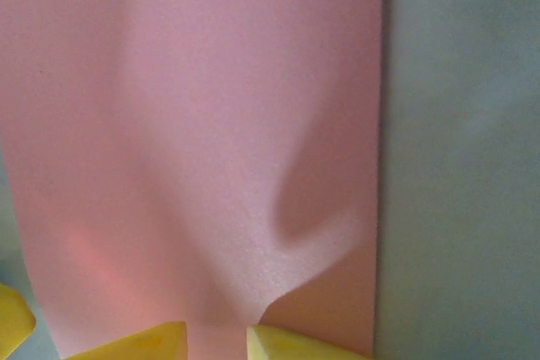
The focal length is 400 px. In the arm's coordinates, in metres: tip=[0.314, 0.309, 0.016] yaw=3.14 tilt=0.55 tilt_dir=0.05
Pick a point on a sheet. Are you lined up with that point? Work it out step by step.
Sheet: pixel (190, 140)
Spot straight below the gripper: (228, 334)
Gap right in the picture ~ -0.008 m
Gap up in the picture ~ 0.048 m
Picture right, in the arm's axes = (cos(yaw), sin(yaw)) = (cos(3.14), sin(3.14)) = (-1.000, 0.002)
Picture up, in the arm's axes = (-sin(yaw), cos(yaw)) = (-0.002, -1.000)
Move = gap right * picture right + gap up * picture up = -0.008 * (-1.000, 0.002) + 0.048 * (-0.002, -1.000) = (0.008, -0.048) m
Goal = tip + move = (0.314, 0.309) + (0.008, -0.048) = (0.322, 0.261) m
Distance to move = sqrt(0.008**2 + (-0.048)**2) = 0.049 m
Lined up (within 0.02 m)? 0.049 >= 0.02, so no
